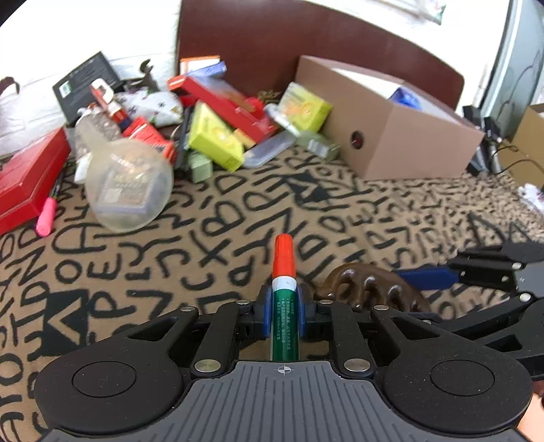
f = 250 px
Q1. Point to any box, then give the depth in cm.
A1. (401, 135), 29 cm

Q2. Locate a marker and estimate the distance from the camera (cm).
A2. (284, 306), 13 cm

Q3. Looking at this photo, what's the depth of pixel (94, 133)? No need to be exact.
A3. 14 cm

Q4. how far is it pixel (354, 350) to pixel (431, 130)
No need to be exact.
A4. 35 cm

